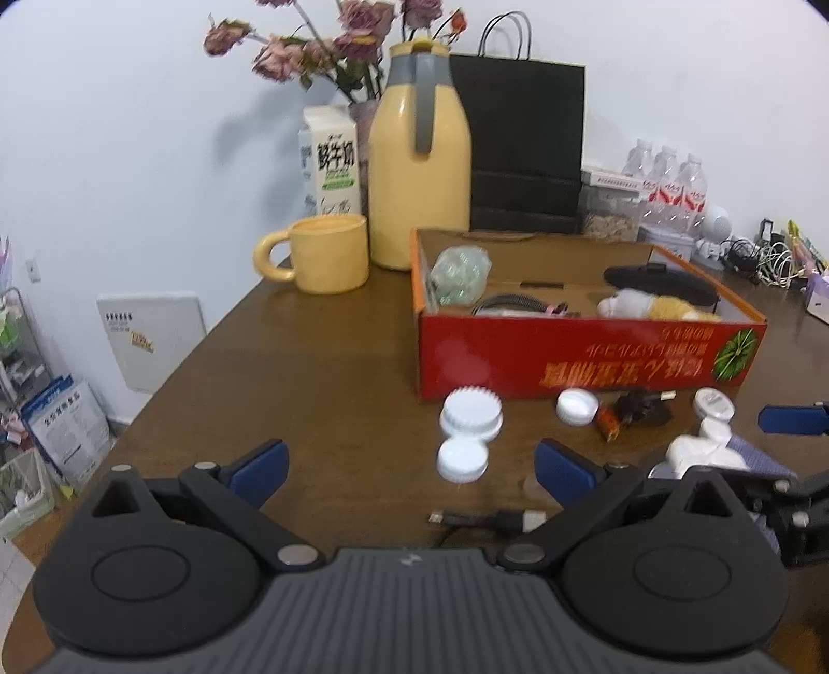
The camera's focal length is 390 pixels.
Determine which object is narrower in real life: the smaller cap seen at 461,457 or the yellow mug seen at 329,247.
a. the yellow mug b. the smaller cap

b

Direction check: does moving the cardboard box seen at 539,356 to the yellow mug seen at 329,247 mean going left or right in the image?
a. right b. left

b

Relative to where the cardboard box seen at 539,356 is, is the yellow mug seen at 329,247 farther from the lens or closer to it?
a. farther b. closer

a

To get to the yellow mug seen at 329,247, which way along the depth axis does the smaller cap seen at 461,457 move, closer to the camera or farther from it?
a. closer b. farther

b

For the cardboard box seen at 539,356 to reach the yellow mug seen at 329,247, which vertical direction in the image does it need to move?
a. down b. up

b

